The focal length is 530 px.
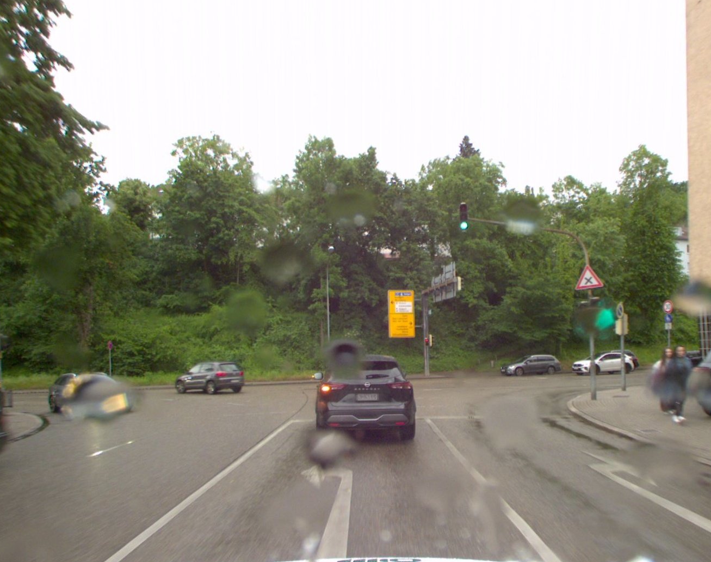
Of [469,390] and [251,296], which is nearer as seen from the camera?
[469,390]

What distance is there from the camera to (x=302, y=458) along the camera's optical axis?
8166mm

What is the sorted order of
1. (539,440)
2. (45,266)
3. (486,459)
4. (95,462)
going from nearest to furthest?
(486,459) < (95,462) < (539,440) < (45,266)

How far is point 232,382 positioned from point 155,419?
10.7 metres

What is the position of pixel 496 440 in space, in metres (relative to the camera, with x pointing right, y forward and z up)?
(2.60, 9.33, -2.89)

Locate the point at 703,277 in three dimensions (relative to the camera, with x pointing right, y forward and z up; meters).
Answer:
(10.47, 15.75, 0.08)

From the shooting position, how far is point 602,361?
3487cm

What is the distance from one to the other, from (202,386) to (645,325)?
42.7 m

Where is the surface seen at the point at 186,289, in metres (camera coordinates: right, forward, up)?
(-16.86, 53.58, -1.03)

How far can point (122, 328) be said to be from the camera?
137 feet

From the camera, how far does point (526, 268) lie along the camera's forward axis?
149 feet

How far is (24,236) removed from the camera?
11.6 metres

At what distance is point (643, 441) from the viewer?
875 cm

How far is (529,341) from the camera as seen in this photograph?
42.3 m

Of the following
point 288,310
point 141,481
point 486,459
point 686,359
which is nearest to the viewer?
point 141,481

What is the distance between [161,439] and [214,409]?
24.3 feet

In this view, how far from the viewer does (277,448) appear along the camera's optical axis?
29.2 feet

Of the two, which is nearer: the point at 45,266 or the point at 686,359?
the point at 686,359

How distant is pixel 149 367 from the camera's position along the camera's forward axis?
133 feet

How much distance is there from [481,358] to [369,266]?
44.6 ft

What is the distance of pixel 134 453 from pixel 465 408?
9.49m

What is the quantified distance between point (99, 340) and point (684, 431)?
4105 centimetres

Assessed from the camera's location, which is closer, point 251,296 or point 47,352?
point 47,352
